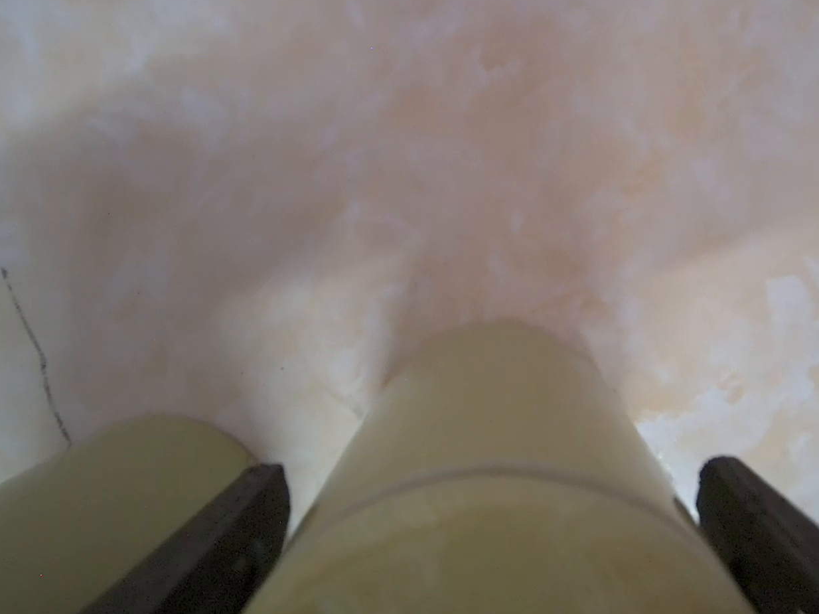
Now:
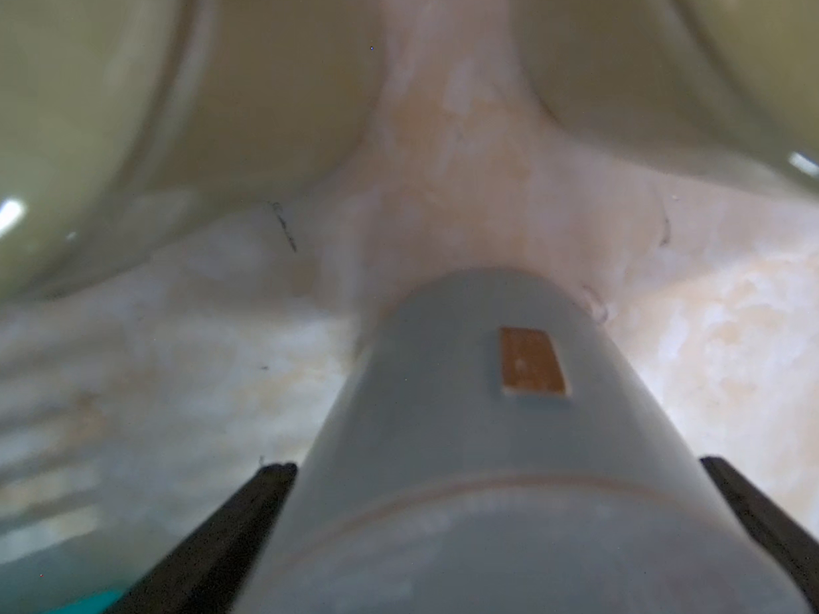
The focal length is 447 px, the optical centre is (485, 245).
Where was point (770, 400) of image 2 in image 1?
out of view
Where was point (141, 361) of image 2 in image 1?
out of view
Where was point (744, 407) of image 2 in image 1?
out of view
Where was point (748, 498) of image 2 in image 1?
on the gripper
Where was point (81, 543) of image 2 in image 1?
out of view
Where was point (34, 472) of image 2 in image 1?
out of view
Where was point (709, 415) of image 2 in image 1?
out of view
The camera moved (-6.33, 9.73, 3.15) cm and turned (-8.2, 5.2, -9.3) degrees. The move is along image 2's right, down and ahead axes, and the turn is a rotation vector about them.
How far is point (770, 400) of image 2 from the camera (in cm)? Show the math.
Same point in image 1: out of view, so can't triangulate
Depth ≈ 14.1 cm
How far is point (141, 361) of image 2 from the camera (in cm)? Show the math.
Same point in image 1: out of view, so can't triangulate
Depth ≈ 12.5 cm
